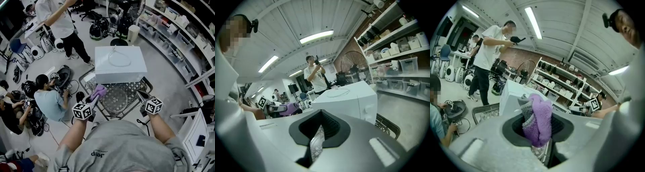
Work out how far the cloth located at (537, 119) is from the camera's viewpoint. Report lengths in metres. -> 0.07 metres
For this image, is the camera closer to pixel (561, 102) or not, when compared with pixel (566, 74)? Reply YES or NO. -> NO
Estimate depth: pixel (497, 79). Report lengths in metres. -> 2.07 metres
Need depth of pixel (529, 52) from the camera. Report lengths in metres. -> 2.98 metres
